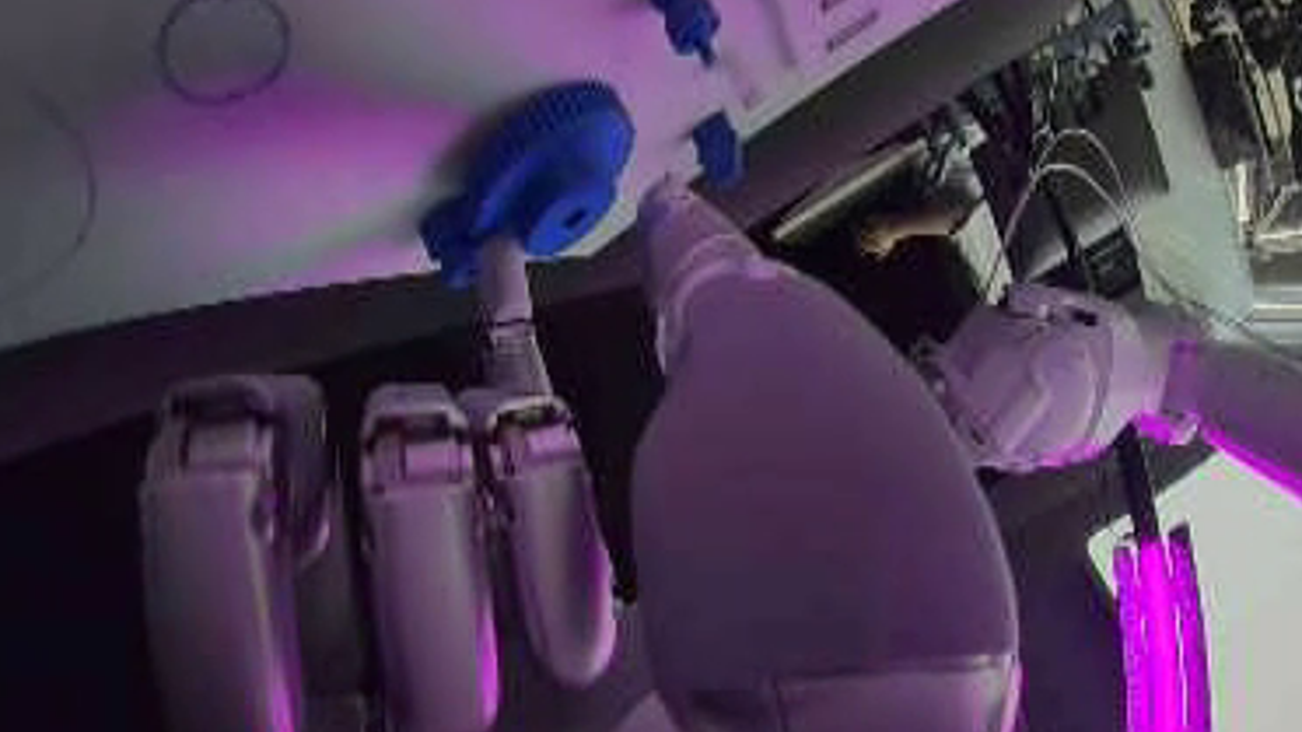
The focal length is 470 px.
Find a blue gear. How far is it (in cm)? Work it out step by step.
Position in the image: (547, 173)
Edges: (447, 275), (621, 101)
Size in pixels = sqrt((621 - 447)^2 + (275 - 101)^2) = 246 px
True size ≈ 7.3 cm
Distance from the camera = focal length * true size / size in pixels = 470 * 7.3 / 246 = 13.9 cm
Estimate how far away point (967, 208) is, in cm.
139.3
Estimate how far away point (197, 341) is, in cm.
13.3
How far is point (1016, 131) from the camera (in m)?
0.563
